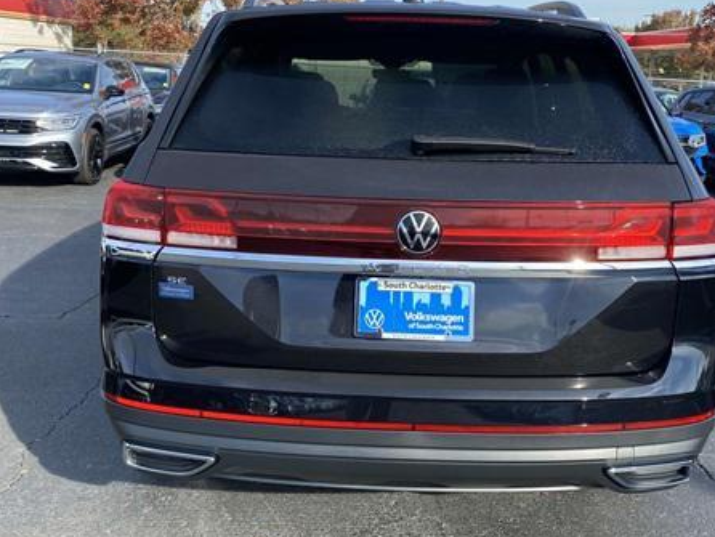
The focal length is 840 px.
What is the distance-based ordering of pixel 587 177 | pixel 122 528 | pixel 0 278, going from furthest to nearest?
pixel 0 278, pixel 122 528, pixel 587 177

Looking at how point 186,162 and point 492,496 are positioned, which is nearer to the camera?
point 186,162

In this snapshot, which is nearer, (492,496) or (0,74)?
(492,496)

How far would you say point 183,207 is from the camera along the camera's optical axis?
2.51 m

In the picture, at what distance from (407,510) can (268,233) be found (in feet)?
4.78

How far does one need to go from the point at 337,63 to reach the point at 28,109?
881 cm

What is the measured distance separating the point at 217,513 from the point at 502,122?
6.06ft

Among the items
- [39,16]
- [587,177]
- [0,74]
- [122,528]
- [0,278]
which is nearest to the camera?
[587,177]

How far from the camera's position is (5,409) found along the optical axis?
13.8 ft

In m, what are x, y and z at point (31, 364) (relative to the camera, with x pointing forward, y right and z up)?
(4.81, -1.84, -0.54)

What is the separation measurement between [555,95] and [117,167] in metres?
12.7

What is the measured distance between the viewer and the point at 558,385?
2.49m

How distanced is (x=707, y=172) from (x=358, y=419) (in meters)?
12.6

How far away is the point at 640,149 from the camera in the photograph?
2.59 m

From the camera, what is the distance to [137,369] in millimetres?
2615

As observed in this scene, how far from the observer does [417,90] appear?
2.71 meters

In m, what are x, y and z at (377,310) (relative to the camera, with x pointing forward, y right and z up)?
(2.46, 0.06, -0.12)

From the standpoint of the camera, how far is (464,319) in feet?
8.06

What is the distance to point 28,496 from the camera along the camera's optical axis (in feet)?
11.1

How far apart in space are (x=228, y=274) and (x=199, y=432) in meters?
0.49

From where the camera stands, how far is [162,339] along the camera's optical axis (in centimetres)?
260

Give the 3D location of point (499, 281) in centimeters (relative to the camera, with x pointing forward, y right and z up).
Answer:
(243, 41, -4)

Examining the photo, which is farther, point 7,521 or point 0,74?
point 0,74
